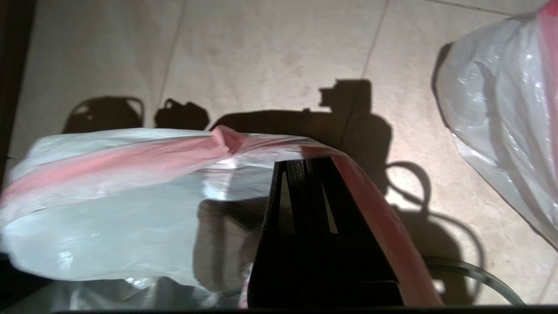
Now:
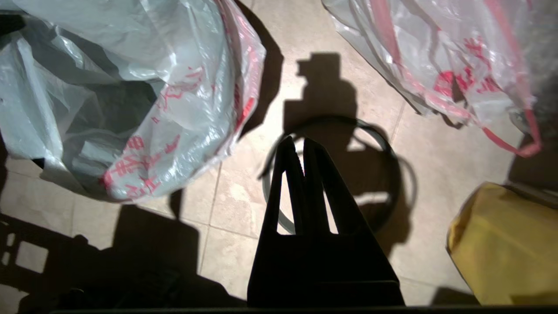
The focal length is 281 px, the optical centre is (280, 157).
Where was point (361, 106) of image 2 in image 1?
[489, 254]
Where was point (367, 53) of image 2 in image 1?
[510, 192]
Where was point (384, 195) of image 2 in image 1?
out of view
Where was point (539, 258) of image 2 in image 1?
out of view
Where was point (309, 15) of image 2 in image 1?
[424, 133]
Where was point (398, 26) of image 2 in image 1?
out of view
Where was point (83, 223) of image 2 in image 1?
out of view
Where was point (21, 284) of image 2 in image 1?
out of view
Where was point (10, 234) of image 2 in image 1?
out of view
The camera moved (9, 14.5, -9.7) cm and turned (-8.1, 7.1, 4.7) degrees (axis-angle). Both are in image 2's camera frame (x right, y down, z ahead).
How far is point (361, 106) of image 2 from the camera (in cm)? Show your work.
Same point in image 1: (489, 254)
Lens distortion: small
Corrected for the turn = (489, 254) rotated by (8.1, -7.1, -4.7) degrees = (439, 192)
Parallax in y = 192 - 106 = 86 px
Pixels from centre = 192 - 157 = 35 px
Depth = (focal length * move down - pixels from centre * move ahead) / parallax = (281 * 14.5 - 35 * (-9.7)) / 86 = (4074.5 - (-339.5)) / 86 = 4414 / 86 = 51.3 cm
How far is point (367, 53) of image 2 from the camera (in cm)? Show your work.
Same point in image 1: (510, 192)
Lens distortion: small
Corrected for the turn = (510, 192) rotated by (8.1, -7.1, -4.7) degrees = (457, 135)
Parallax in x = 457 - 367 = 90 px
Pixels from centre = 457 - 280 = 177 px
Depth = (focal length * move right - pixels from centre * move ahead) / parallax = (281 * 9 - 177 * (-9.7)) / 90 = (2529 - (-1716.9)) / 90 = 4245.9 / 90 = 47.2 cm
